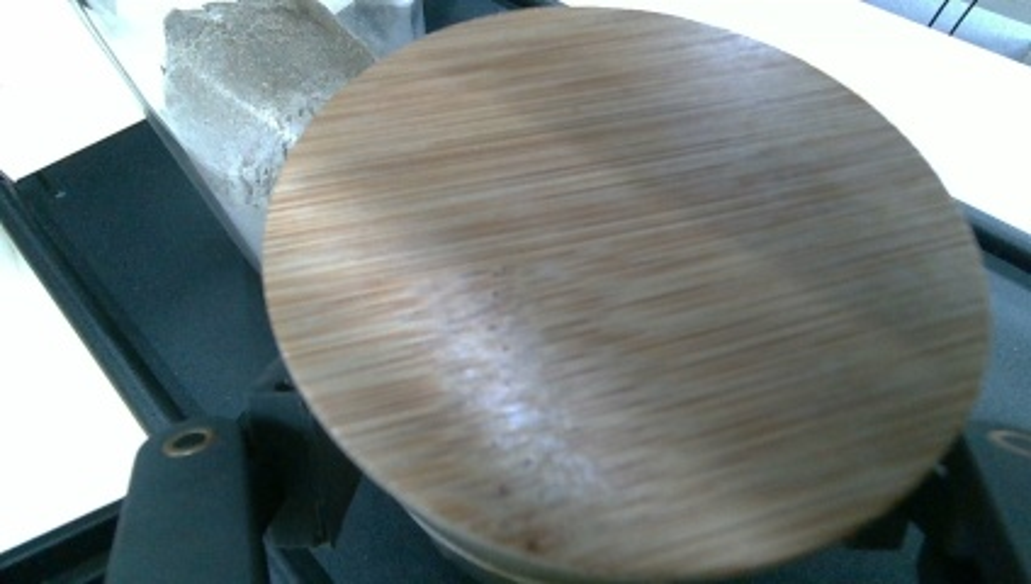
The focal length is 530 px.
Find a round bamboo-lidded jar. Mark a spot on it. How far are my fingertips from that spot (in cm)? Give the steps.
Where the fingertips would meet: at (556, 322), depth ~ 11.2 cm
Round bamboo-lidded jar: at (626, 285), depth ~ 4.3 cm
Ahead = object depth - fingertip depth = 4.3 - 11.2 = -6.9 cm
Right of the fingertips ~ 0.0 cm
Down from the fingertips ~ -0.7 cm
Straight-line distance = sqrt(ahead**2 + right**2 + down**2) = sqrt((-6.9)**2 + 0.0**2 + (-0.7)**2) = 6.9 cm
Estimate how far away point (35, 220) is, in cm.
15.2
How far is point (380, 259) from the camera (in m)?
0.045
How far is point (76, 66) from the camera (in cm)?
21.1
